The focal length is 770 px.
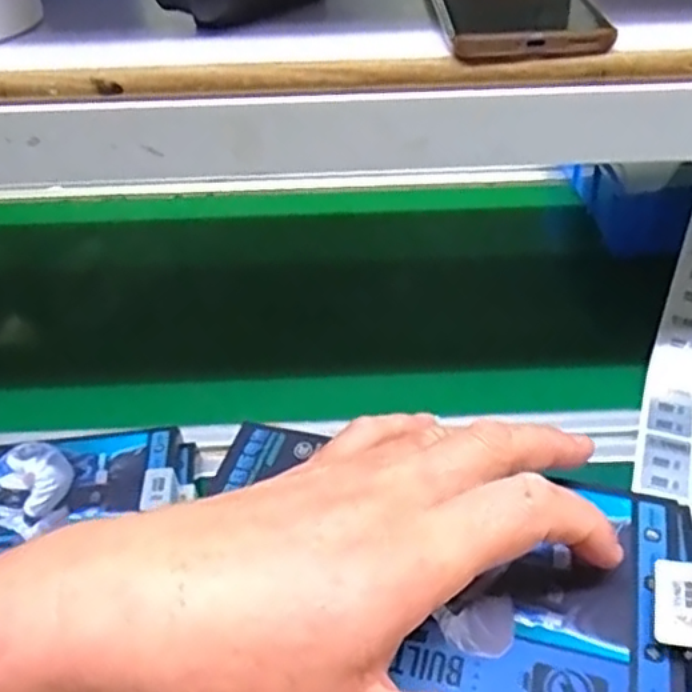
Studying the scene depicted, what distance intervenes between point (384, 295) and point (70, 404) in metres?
0.252

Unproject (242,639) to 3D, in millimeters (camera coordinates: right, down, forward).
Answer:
(-25, 72, 192)

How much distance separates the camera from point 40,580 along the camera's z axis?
202mm

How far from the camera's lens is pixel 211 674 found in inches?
7.47

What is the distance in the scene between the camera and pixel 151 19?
503mm

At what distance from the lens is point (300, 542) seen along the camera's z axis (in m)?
0.207

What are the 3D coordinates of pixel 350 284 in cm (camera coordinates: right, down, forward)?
(0.4, -5.0, 62.8)

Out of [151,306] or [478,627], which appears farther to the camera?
[151,306]

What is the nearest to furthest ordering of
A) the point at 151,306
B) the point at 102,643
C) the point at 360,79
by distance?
the point at 102,643 < the point at 360,79 < the point at 151,306

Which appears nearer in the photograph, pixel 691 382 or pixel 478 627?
pixel 478 627

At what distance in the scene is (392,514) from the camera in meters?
0.217

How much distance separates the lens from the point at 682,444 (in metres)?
0.464

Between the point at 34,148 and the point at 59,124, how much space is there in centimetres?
1.8

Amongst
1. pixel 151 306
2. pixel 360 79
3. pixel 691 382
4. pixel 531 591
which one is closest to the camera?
pixel 531 591

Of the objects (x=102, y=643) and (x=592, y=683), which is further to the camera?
(x=592, y=683)

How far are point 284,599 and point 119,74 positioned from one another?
0.872 feet

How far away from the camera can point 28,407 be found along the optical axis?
53.8 cm

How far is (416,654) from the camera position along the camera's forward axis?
0.232 metres

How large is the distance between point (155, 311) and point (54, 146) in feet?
0.807

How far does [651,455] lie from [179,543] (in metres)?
0.340

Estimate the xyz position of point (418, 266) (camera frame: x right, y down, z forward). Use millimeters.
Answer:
(60, -66, 632)

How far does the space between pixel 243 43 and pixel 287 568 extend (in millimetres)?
279

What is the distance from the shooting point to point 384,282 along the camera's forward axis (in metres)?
0.628
